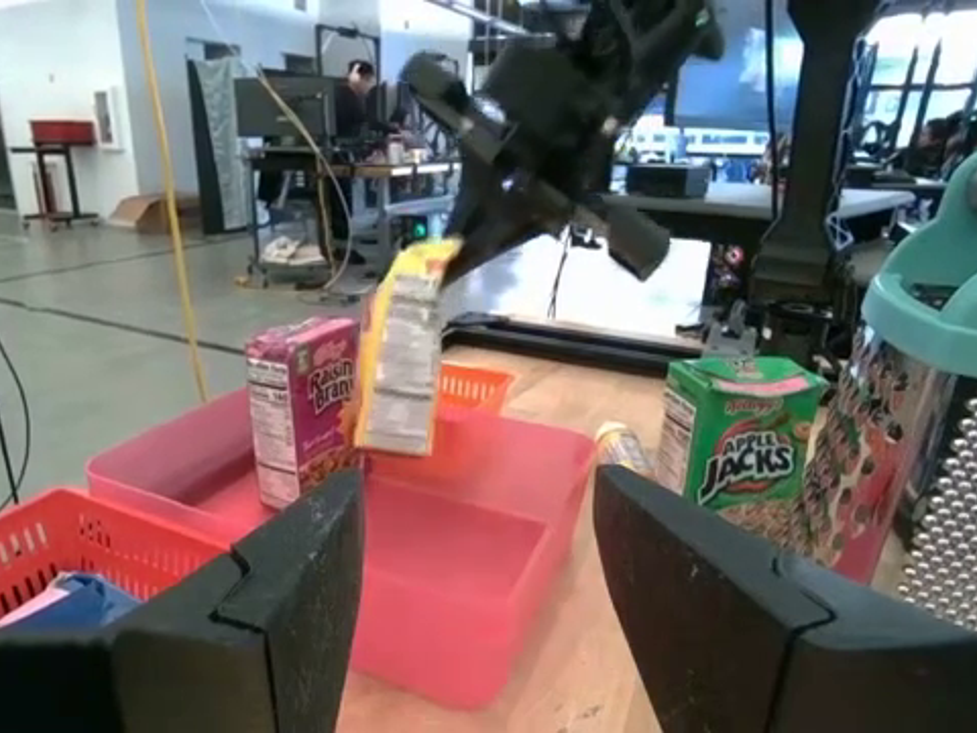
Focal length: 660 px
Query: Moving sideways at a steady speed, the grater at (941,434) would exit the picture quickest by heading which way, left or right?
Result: right
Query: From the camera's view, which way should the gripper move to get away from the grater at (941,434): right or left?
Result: left
